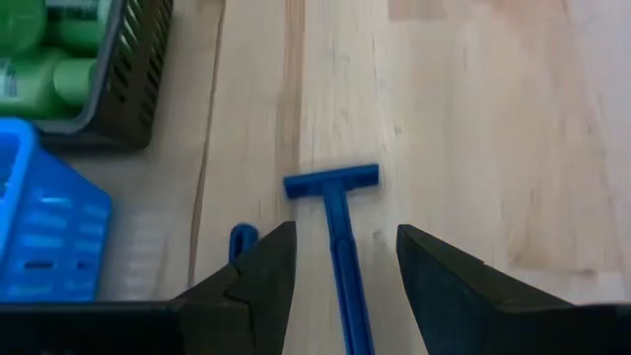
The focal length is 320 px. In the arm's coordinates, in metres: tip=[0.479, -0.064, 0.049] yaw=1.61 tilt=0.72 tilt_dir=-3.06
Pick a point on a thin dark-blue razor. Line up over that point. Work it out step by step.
Thin dark-blue razor: pixel (340, 248)
Spot straight below the gripper: (345, 246)
Error right in the image ≈ -0.002 m
Error up in the image ≈ -0.001 m
Image right, in the arm's axes = (cos(yaw), sin(yaw)) = (cos(1.61), sin(1.61)) = (-0.039, 0.999)
Image up, in the arm's axes = (-sin(yaw), cos(yaw)) = (-0.999, -0.039)
Move = error right · image right + error up · image up = -0.002 · (-0.039, 0.999) + (-0.001) · (-0.999, -0.039) = (0.001, -0.002) m
Goal = tip + move = (0.479, -0.064) + (0.001, -0.002) = (0.480, -0.066) m
Length of the move = √(0.001² + (-0.002)²) = 0.002 m
Lined up already (within 0.02 m)? 0.002 < 0.02, so yes
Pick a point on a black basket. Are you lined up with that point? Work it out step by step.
Black basket: pixel (139, 69)
Spot straight below the gripper: (345, 246)
Error right in the image ≈ -0.086 m
Error up in the image ≈ 0.071 m
Image right, in the arm's axes = (cos(yaw), sin(yaw)) = (cos(1.61), sin(1.61)) = (-0.039, 0.999)
Image up, in the arm's axes = (-sin(yaw), cos(yaw)) = (-0.999, -0.039)
Move = error right · image right + error up · image up = -0.086 · (-0.039, 0.999) + 0.071 · (-0.999, -0.039) = (-0.068, -0.089) m
Goal = tip + move = (0.479, -0.064) + (-0.068, -0.089) = (0.411, -0.153) m
Length of the move = √((-0.068)² + (-0.089)²) = 0.112 m
Lined up (within 0.02 m)? 0.112 ≥ 0.02, so no
